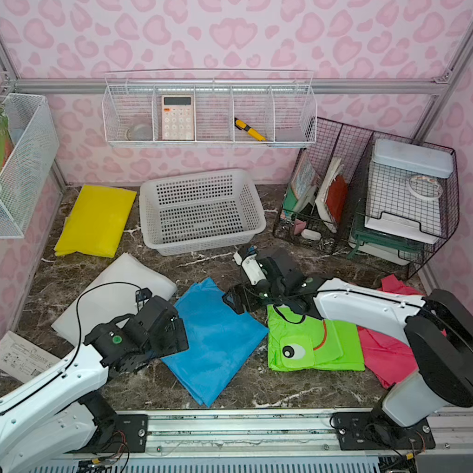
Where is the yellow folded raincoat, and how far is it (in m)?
(96, 225), 1.118 m
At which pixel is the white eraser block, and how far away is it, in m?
(307, 234), 1.043 m
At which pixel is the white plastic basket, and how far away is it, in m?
(188, 212), 1.147 m
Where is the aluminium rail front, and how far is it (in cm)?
(461, 440), 73.7 cm
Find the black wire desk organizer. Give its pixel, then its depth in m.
(390, 202), 0.898 m
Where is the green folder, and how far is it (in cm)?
(291, 201), 112.0 cm
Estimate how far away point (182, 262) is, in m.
1.030
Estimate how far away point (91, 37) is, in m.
0.886
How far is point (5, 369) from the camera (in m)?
0.838
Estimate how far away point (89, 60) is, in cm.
93.8
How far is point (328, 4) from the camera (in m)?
0.844
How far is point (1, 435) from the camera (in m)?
0.427
